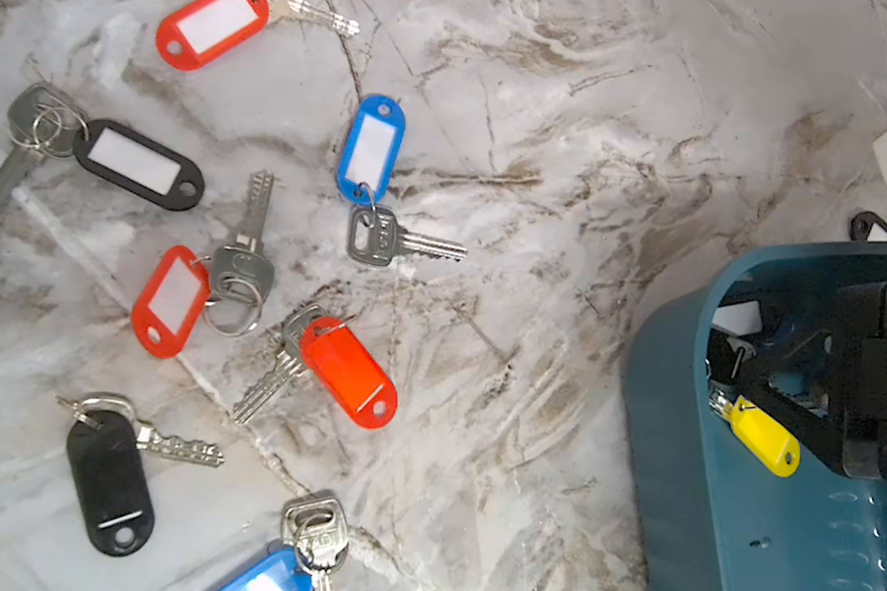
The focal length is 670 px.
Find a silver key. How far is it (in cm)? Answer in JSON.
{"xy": [241, 268], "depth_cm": 26.3}
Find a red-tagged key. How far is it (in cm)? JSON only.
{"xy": [175, 296], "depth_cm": 23.8}
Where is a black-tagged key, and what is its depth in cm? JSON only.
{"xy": [102, 442], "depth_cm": 23.7}
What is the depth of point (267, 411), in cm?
26.1
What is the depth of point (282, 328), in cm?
26.7
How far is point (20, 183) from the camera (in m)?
0.244
